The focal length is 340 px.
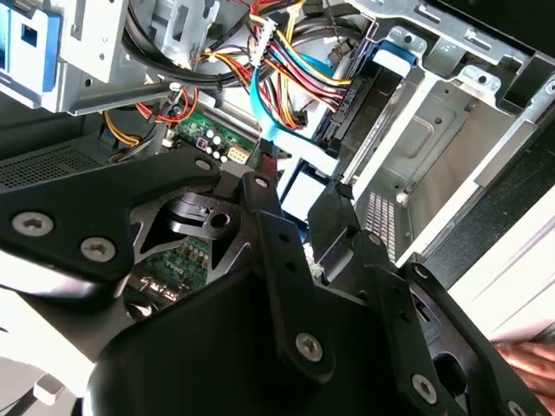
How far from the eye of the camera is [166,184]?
0.091 metres

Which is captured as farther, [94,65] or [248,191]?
[94,65]

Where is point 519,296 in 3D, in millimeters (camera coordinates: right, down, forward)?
(247, 92, 346)

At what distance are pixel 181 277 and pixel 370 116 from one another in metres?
0.355

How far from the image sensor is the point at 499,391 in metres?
0.080

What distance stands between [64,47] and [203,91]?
0.160 meters

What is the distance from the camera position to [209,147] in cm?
35.1

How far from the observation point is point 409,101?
163 mm

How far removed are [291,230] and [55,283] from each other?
0.188ft

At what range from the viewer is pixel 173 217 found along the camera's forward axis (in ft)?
0.349

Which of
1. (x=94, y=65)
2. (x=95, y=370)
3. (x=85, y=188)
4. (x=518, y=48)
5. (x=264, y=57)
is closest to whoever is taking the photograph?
(x=95, y=370)

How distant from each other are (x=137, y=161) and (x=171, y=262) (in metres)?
0.373

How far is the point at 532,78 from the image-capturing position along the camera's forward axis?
0.439 feet

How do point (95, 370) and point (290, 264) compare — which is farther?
point (290, 264)

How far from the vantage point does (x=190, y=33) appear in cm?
27.6

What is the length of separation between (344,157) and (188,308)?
0.447 ft

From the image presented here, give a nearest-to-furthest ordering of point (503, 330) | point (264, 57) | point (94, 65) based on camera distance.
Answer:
point (264, 57)
point (94, 65)
point (503, 330)

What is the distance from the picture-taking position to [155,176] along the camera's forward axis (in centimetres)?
9.2

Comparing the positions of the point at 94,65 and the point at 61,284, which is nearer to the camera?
the point at 61,284

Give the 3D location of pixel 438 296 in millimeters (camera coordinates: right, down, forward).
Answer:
(52, 29, 110)

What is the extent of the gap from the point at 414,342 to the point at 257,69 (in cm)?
13.8

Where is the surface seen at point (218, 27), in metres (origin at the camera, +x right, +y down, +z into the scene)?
(-0.054, -0.168, 0.319)

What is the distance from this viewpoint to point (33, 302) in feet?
0.197
